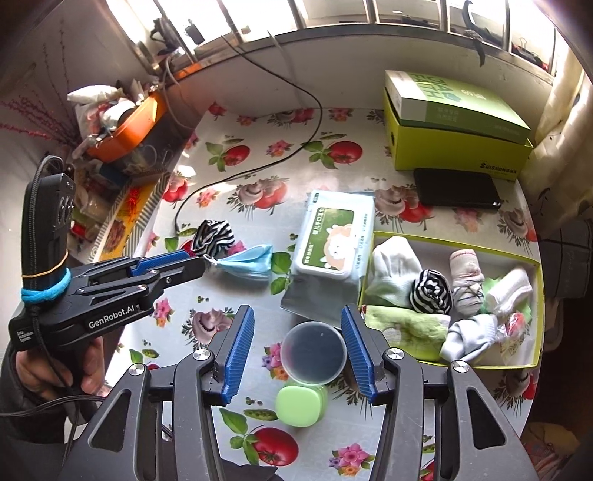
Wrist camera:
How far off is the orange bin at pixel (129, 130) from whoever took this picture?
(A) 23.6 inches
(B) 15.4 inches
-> (B)
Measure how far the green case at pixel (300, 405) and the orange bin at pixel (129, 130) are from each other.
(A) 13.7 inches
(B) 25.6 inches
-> (B)
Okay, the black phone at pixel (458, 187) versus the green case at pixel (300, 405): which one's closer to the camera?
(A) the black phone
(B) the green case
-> (B)
